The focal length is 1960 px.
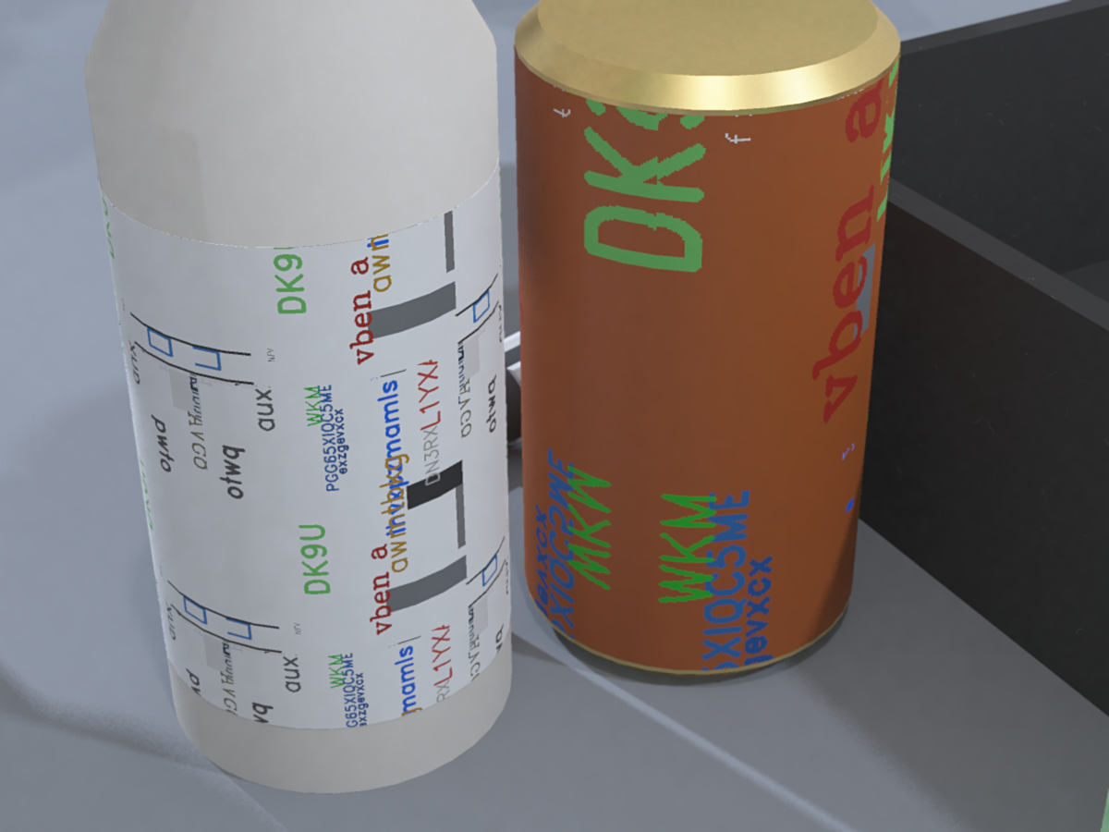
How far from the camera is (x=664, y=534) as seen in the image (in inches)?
13.92

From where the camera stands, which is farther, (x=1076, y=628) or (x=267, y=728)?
(x=1076, y=628)

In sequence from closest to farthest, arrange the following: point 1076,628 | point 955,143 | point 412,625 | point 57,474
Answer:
point 412,625
point 1076,628
point 57,474
point 955,143

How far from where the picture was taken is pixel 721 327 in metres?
0.330

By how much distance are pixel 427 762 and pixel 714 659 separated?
5.8 centimetres

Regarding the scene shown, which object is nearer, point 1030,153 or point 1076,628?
point 1076,628

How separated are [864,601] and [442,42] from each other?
0.521 ft

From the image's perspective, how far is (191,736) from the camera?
1.178 ft

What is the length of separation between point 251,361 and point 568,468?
0.249 ft

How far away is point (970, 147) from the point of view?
469 millimetres

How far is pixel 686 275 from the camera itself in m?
0.325

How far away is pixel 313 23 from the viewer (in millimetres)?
282

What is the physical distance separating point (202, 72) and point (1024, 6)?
46.3 centimetres

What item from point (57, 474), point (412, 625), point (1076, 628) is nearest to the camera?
point (412, 625)

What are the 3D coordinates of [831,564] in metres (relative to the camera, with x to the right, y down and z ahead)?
(0.052, 0.028, 0.371)

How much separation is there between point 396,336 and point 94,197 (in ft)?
0.918

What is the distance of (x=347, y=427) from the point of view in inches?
12.19

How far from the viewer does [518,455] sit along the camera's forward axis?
0.442 m

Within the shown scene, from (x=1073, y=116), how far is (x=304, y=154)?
10.22 inches

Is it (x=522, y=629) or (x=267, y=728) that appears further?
(x=522, y=629)

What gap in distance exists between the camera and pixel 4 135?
0.596 metres

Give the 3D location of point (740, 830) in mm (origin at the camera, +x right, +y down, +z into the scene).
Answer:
(32, 72, 340)

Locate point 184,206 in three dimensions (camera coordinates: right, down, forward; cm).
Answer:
(-5.5, -3.1, 29.1)
